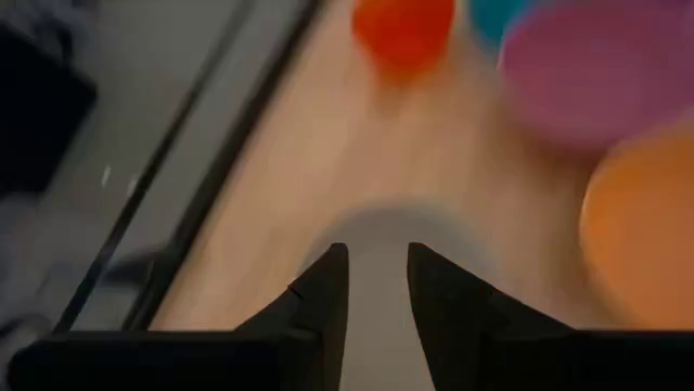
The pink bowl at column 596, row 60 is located 35.6 centimetres from the end effector's fingertips.
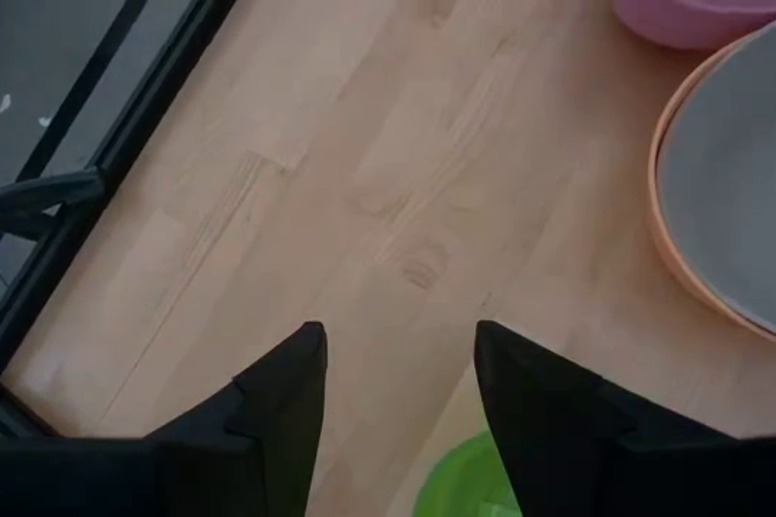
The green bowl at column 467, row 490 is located 21.4 centimetres from the end effector's fingertips.
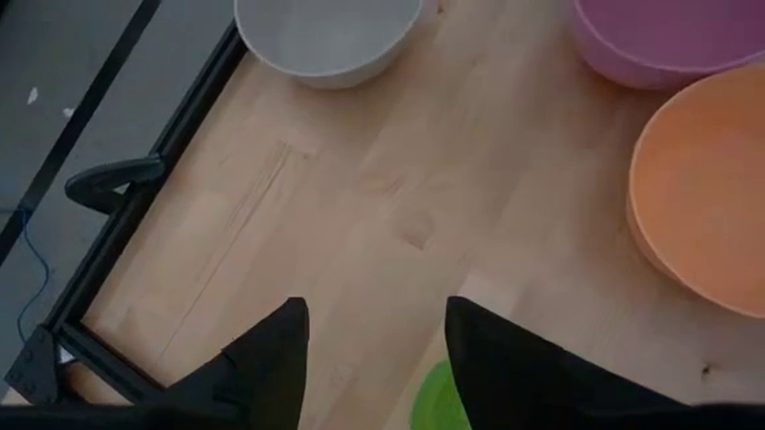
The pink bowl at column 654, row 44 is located 40.7 centimetres from the end effector's fingertips.
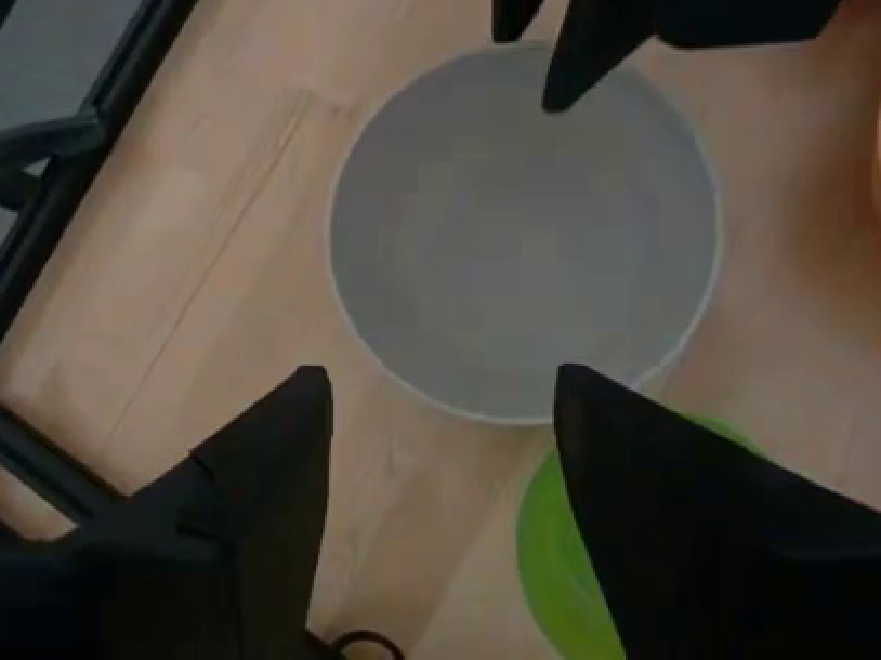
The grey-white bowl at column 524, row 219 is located 27.7 centimetres from the end effector's fingertips.
